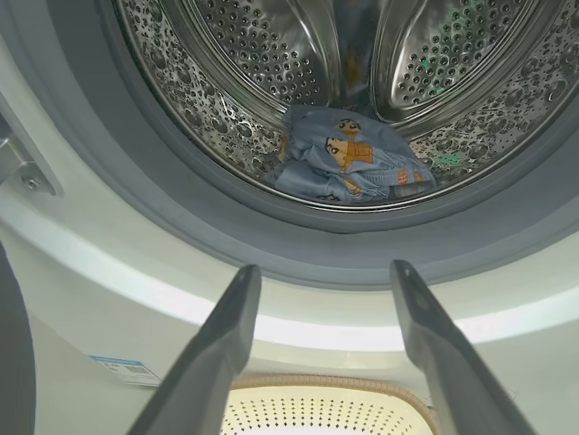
<question>Is the spot at x=493, y=392 less than 100 millimeters out from the lens?</question>
<answer>yes</answer>
<question>depth of the spot at x=560, y=134
Report lengths in millimetres. Answer in a sentence.</question>
<answer>The photo places the spot at x=560, y=134 at a depth of 198 millimeters.</answer>
<question>How far into the scene is the spot at x=80, y=285, counting from the camera? Report lengths in millimetres. Answer in a sentence.</question>
<answer>The spot at x=80, y=285 sits 265 millimeters from the camera.</answer>
<question>Depth-wise, the spot at x=3, y=125 or the spot at x=494, y=218: which comes first? Answer in a sentence.</question>
<answer>Depth-wise, of the spot at x=3, y=125 and the spot at x=494, y=218, the nearer is the spot at x=3, y=125.</answer>
